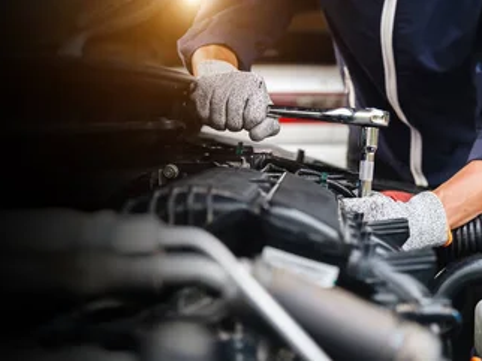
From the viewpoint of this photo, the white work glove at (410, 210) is 64 in away.
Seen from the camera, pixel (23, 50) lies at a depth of 41 in.
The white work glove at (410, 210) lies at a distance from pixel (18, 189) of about 32 in.
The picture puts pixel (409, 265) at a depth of 47 in.
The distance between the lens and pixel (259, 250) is 46 in.
